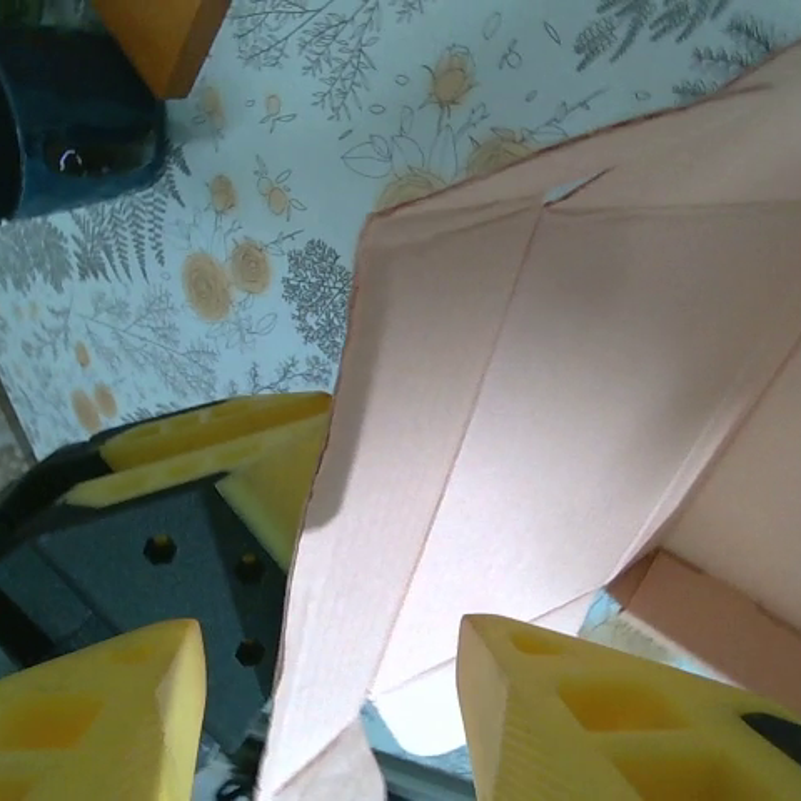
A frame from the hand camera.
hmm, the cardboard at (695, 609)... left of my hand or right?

right

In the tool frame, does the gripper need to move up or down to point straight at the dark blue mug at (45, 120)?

up

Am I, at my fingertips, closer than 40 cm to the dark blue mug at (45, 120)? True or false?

true

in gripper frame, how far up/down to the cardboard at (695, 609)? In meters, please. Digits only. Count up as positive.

-0.09

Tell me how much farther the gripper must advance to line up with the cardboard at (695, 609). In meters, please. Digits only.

0.10

